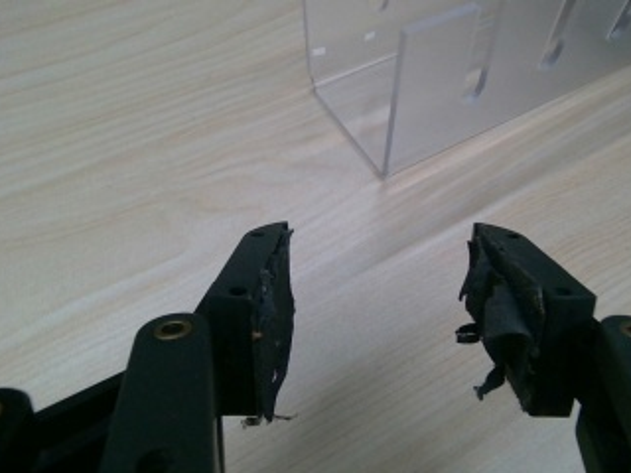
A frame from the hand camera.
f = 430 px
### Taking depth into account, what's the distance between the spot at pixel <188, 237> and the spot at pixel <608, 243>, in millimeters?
Approximately 168 mm.

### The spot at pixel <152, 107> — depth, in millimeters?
Approximately 214 mm.

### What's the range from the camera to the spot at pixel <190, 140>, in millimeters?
Approximately 201 mm.

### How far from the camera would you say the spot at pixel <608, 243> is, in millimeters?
Approximately 162 mm.

